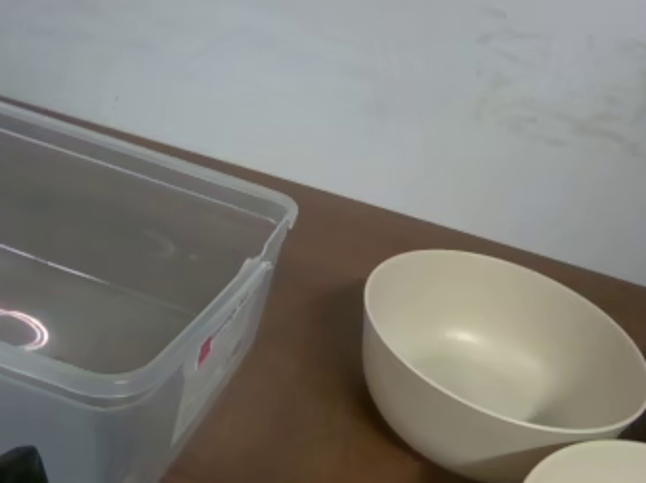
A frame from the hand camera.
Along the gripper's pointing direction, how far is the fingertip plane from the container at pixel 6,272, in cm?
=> 28.3 centimetres in the pointing direction.
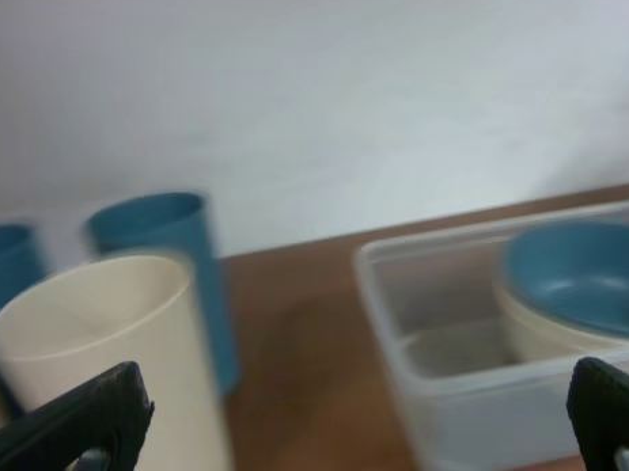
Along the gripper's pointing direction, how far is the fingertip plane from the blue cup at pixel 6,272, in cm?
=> 16.5 centimetres in the pointing direction.
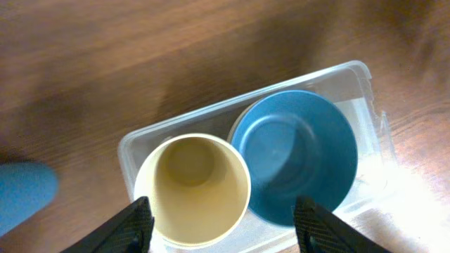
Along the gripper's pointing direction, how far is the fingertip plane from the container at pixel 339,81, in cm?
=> 24.0 centimetres in the pointing direction.
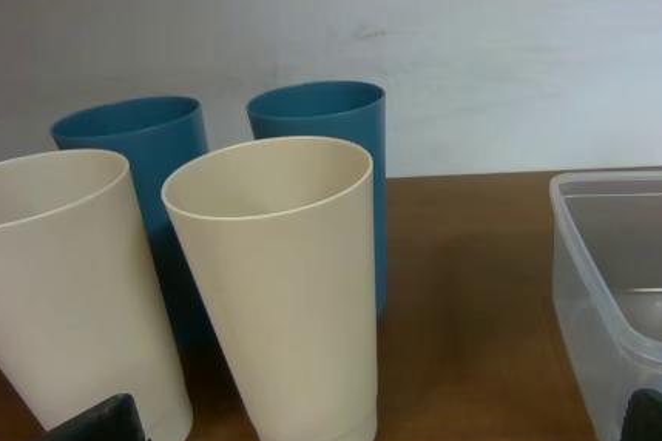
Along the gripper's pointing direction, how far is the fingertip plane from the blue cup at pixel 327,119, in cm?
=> 21.5 centimetres in the pointing direction.
